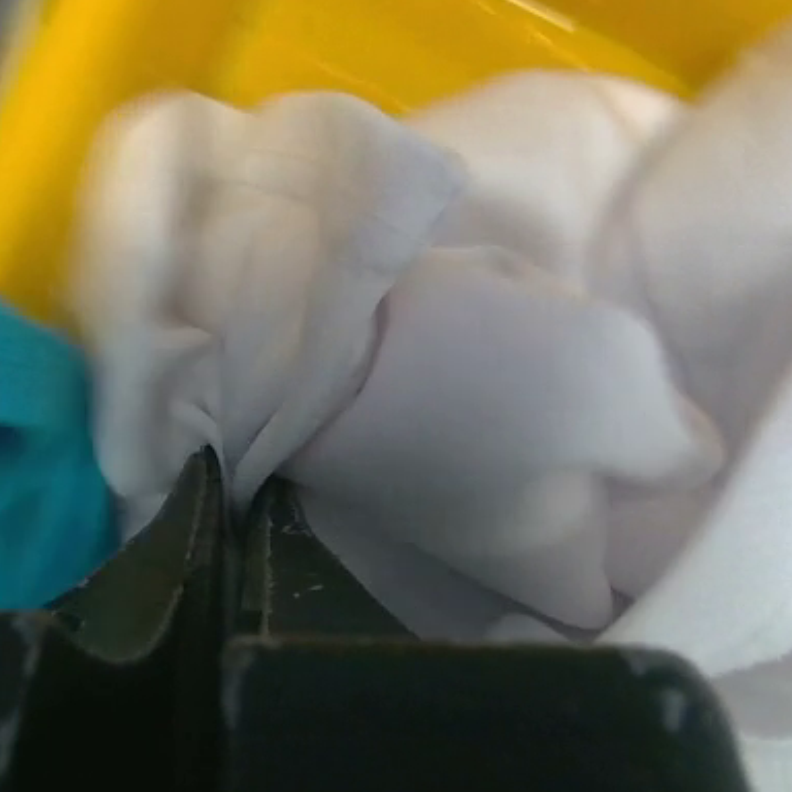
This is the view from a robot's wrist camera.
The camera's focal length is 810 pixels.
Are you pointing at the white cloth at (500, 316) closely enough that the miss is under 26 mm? Nope
